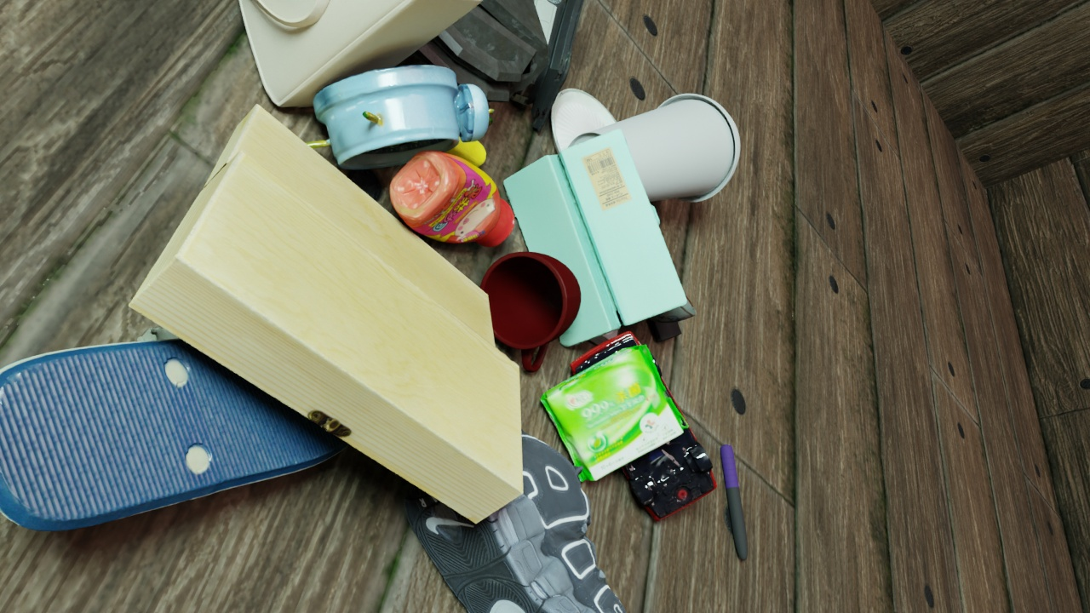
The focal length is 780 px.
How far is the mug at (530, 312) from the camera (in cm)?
73.0
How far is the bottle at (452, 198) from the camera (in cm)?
68.0
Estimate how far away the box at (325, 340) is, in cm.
54.0
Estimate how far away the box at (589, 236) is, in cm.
77.0
